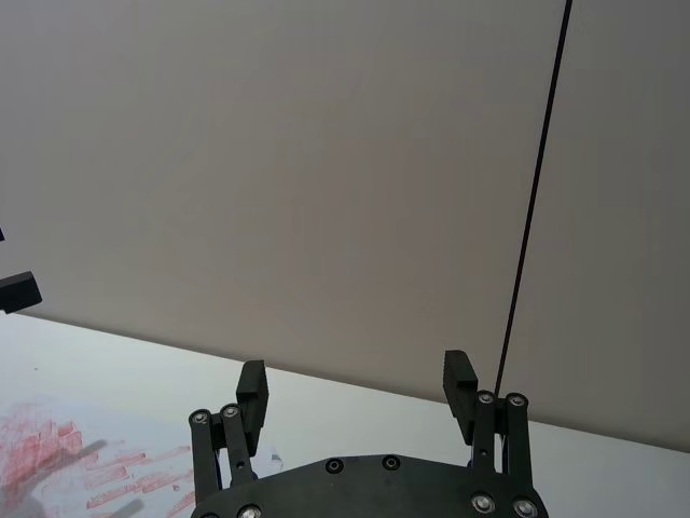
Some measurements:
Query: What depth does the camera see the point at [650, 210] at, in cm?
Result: 32.3 centimetres
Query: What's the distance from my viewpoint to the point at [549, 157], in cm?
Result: 33.0 centimetres
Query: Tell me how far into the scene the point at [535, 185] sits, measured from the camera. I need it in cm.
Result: 34.2 centimetres
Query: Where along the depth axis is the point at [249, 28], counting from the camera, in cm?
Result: 36.0 centimetres
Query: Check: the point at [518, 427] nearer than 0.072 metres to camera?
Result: No
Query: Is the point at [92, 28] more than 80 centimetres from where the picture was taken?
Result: No
